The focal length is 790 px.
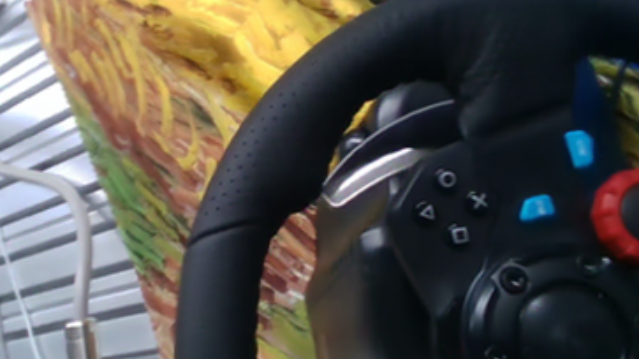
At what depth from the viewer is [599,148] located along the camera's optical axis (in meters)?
0.308

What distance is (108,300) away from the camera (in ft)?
2.318

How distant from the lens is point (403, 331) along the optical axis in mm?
342

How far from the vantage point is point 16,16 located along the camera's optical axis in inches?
31.93

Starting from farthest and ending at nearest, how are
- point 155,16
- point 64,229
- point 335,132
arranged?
point 64,229, point 155,16, point 335,132

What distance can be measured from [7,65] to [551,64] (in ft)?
2.192

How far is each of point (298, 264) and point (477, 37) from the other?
31.7 centimetres

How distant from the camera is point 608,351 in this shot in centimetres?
28.7

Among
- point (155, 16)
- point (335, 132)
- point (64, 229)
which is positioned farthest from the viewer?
point (64, 229)

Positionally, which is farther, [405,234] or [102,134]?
[102,134]

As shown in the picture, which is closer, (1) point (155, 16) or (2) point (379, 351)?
(2) point (379, 351)

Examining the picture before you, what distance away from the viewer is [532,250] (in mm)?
294

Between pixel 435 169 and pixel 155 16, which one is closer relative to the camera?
pixel 435 169

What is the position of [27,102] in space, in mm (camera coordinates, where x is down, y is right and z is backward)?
(-78, -299, -795)

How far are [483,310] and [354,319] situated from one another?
0.102m

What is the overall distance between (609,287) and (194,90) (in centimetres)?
41.8

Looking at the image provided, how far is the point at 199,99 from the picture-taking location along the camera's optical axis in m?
0.638

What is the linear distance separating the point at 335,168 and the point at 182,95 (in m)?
0.341

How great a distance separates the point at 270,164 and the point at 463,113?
7.7cm

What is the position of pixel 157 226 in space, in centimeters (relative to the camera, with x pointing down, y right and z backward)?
(4.0, -13.9, -67.4)

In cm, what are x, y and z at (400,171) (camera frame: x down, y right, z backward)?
(-0.3, 3.4, -33.8)

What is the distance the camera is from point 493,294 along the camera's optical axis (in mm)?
287

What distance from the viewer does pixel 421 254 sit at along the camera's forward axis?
0.960ft
